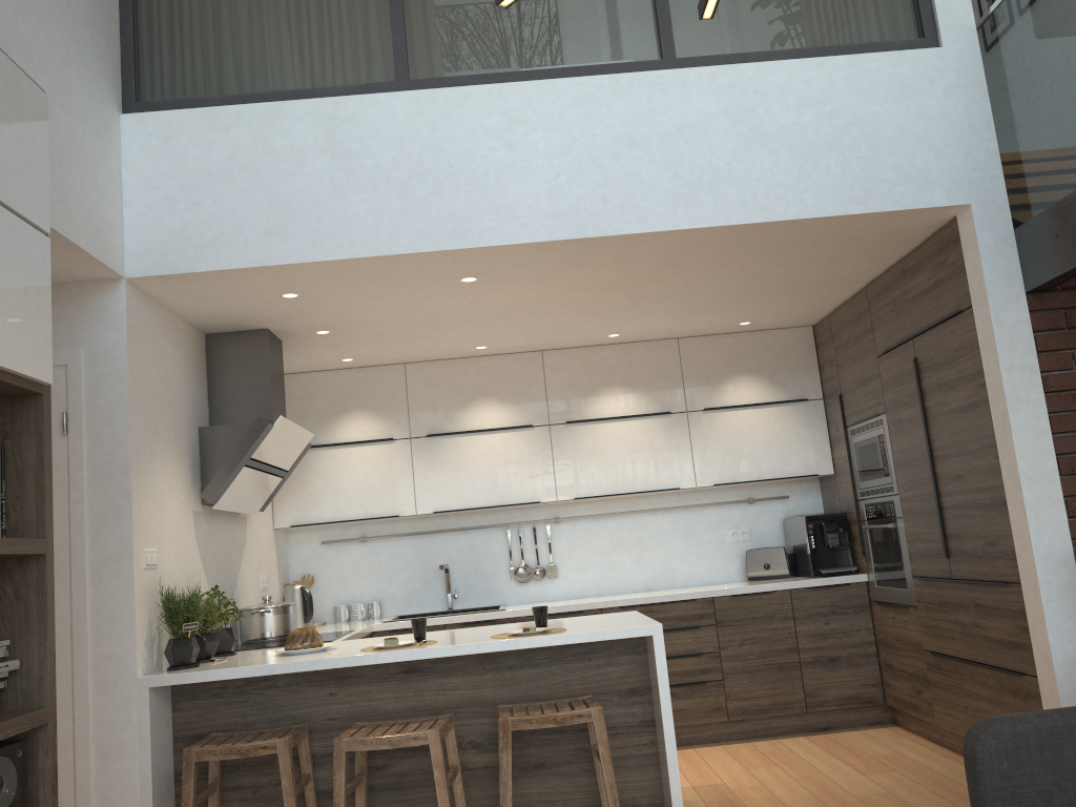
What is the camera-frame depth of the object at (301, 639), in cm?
388.6
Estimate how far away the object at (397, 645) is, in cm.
367.4
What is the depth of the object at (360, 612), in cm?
580.5
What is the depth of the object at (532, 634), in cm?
369.9
